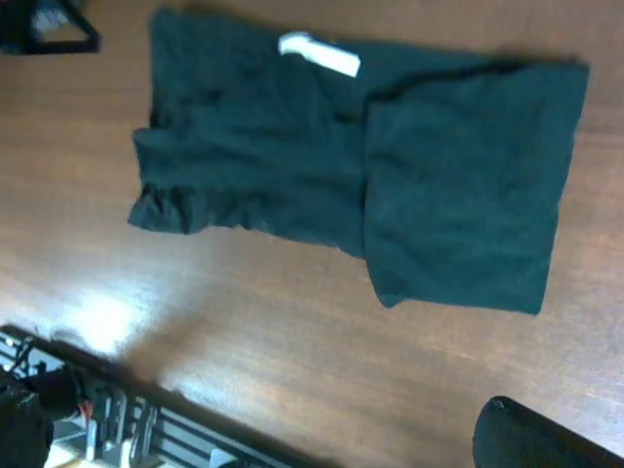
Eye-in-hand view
How far is the dark grey-green cloth garment at (397, 163) beyond where the jaws currently end, along the gripper axis? Report lengths in centimetres. Tell me briefly.
=> 30.2cm or so.
Euclidean distance, fingertips → the tag at (332, 57)? Report lengths in centimetres. Tell me briefly.
=> Distance is 39.3cm.
how far left-right is the dark grey-green cloth garment at (397, 163) relative to the hand
Report lengths in centimetres. Tell me briefly.
=> 10.9cm right.
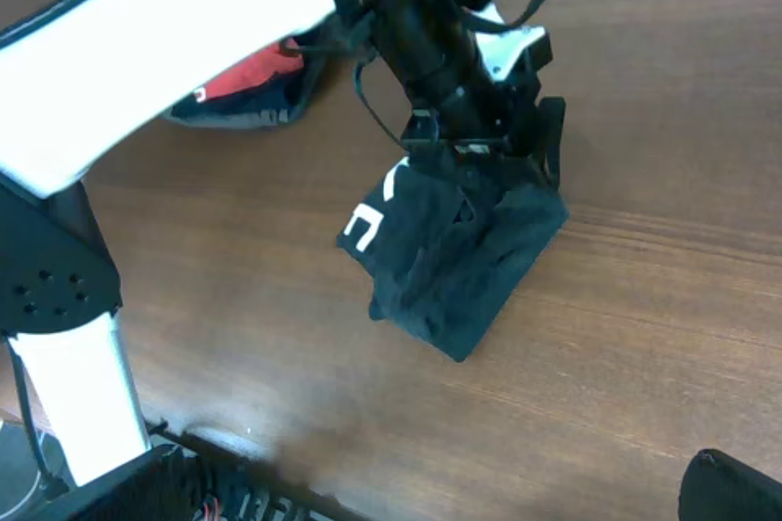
How far is the dark garment at (470, 222) beyond where the jaws currently end, along the gripper axis? Report lengths in centimetres. Tell me briefly.
=> 41.8cm or so.
how far left-right is the dark garment at (470, 222) relative to the hand
Report lengths in centimetres. Tell me briefly.
=> 3.1cm right.
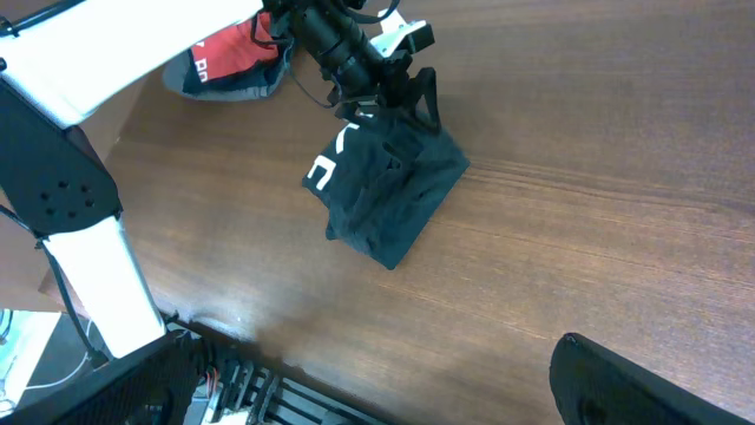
How far is the dark garment at (402, 164) beyond where the jaws currently end, along the gripper axis? Report lengths in centimetres. Tell me briefly.
=> 41.5cm or so.
how far left-right is the dark garment at (402, 164) relative to the hand
Report lengths in centimetres. Tell me briefly.
=> 3.5cm right.
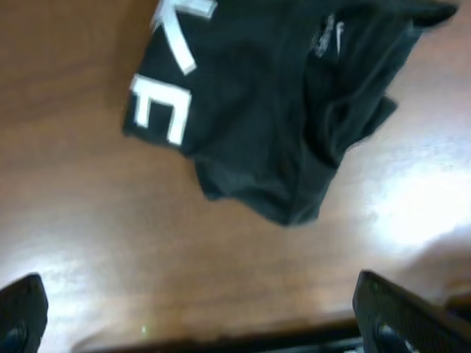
How far is the garment at (257, 96) beyond where the jaws currently end, along the gripper axis? Report lengths in centimetres. Tell me briefly.
=> 18.7cm or so.
how far left-right is the garment at (257, 96) relative to the hand
Report lengths in centimetres. Tell me briefly.
=> 4.4cm right.
